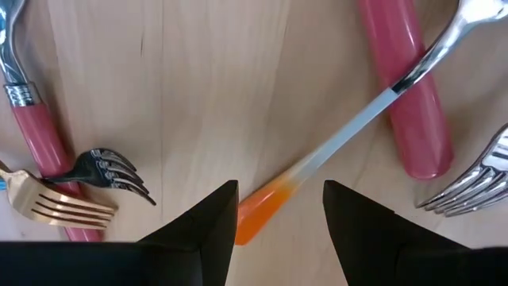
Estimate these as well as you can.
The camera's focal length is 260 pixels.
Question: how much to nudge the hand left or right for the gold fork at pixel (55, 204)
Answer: About 113 mm to the left, I think.

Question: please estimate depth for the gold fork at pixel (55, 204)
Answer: I'd say 130 mm.

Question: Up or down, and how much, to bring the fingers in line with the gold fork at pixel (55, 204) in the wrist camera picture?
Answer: I'd say 18 mm down.

